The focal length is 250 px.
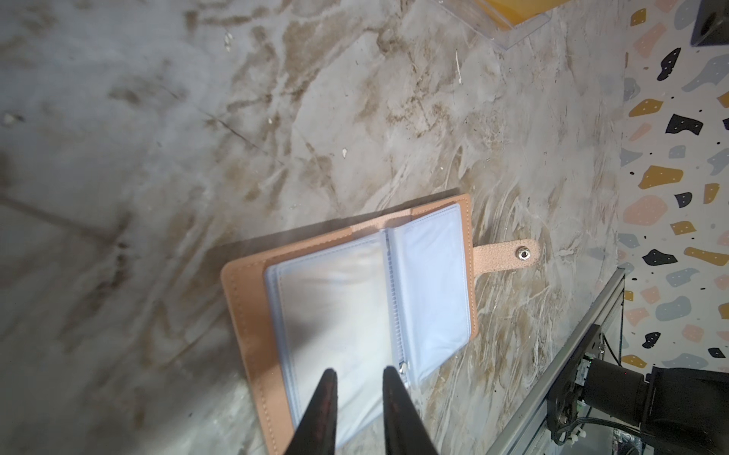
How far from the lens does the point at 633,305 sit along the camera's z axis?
21.99 inches

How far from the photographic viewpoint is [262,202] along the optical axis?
0.345ft

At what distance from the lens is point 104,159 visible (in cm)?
7.7

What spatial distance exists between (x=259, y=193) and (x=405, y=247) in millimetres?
79

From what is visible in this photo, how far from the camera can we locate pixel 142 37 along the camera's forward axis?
8.0 centimetres

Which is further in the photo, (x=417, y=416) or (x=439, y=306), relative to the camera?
(x=439, y=306)

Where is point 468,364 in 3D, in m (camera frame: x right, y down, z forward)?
(0.088, 0.097, 0.208)

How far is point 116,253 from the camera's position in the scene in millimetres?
80

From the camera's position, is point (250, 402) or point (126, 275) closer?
point (126, 275)

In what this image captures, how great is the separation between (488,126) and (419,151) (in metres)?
0.08

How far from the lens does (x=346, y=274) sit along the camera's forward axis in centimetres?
11.8

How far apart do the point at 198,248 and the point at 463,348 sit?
195mm

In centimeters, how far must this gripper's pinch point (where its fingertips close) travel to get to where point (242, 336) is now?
4.7

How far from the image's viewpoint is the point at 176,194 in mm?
88

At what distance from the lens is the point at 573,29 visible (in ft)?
0.94

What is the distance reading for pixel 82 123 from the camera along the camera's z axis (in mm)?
74

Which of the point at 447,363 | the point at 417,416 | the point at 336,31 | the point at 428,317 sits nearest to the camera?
the point at 417,416

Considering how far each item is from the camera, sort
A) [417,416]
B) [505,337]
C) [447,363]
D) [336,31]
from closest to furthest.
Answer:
1. [417,416]
2. [336,31]
3. [447,363]
4. [505,337]

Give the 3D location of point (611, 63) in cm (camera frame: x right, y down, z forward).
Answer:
(37.6, -24.3, 38.3)

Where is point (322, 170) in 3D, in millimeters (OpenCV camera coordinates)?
(-18, -29, 120)

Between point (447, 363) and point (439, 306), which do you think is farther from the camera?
point (447, 363)

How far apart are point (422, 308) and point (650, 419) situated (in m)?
0.37

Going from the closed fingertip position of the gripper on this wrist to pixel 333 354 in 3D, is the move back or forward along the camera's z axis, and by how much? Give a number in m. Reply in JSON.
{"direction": "forward", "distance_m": 0.023}

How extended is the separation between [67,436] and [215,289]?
0.05m

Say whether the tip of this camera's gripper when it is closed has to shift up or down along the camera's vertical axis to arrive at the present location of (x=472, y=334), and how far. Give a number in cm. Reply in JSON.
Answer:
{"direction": "down", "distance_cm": 2.0}

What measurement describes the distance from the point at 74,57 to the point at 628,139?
0.76 metres

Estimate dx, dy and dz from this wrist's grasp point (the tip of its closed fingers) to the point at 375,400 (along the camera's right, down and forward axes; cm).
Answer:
(0.8, 3.1, 4.0)
